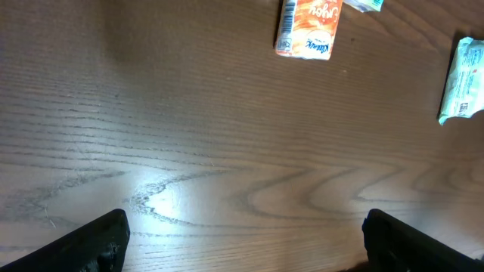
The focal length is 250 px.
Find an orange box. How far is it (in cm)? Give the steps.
Pixel: (310, 16)
Edge pixels: (279, 22), (335, 32)
Size in the image = sqrt((335 - 279)^2 + (32 - 22)^2) = 57 px
Physical size ≈ 5.3 cm
Depth = focal length * physical size / size in the image = 250 * 5.3 / 57 = 23.2 cm
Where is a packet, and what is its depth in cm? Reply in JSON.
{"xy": [463, 102], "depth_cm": 40.1}
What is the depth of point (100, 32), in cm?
19.0
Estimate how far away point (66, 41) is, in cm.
18.3
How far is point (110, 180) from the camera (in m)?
0.23
